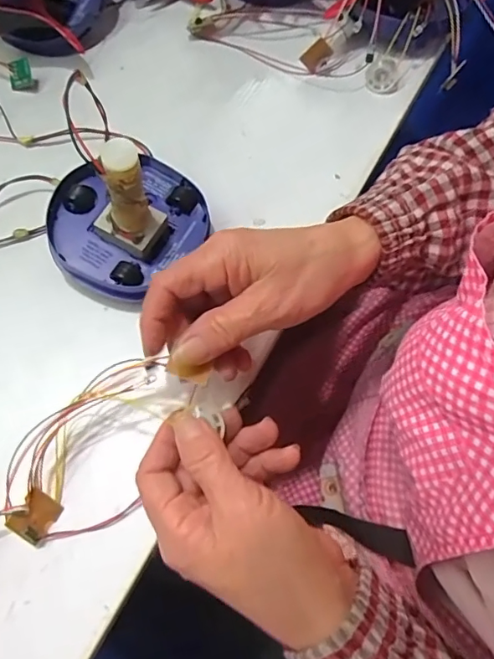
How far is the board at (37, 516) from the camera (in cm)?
28.6
